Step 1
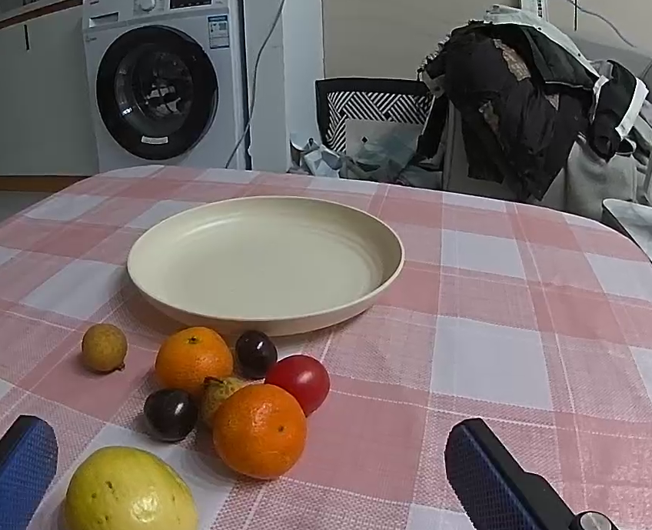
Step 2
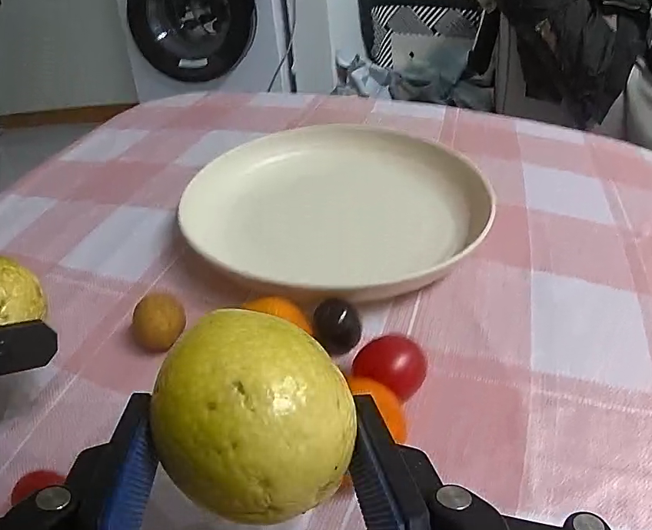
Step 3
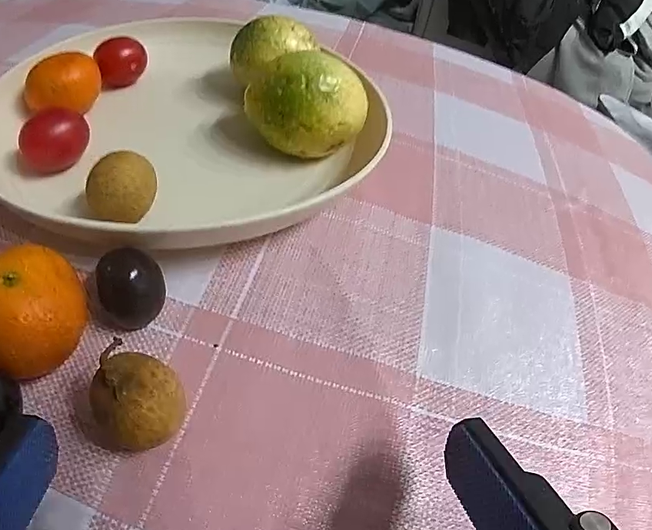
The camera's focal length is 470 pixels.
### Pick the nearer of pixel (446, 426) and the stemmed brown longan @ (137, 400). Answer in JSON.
{"estimate": "stemmed brown longan @ (137, 400)"}

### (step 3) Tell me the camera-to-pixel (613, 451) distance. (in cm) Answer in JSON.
{"estimate_cm": 15.1}

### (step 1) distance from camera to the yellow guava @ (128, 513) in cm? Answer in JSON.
{"estimate_cm": 13.2}

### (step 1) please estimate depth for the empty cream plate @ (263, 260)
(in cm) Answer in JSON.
{"estimate_cm": 38.2}

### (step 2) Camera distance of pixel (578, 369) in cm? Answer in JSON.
{"estimate_cm": 21.5}

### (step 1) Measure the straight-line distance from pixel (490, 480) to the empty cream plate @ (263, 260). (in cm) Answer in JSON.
{"estimate_cm": 31.1}

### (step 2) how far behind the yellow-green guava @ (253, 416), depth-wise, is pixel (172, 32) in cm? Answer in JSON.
{"estimate_cm": 149.0}

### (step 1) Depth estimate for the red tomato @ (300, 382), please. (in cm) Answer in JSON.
{"estimate_cm": 22.5}

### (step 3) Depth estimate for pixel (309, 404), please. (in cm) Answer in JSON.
{"estimate_cm": 14.3}

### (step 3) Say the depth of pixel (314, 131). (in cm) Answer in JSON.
{"estimate_cm": 20.1}

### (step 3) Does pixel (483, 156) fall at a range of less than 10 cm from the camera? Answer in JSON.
{"estimate": false}

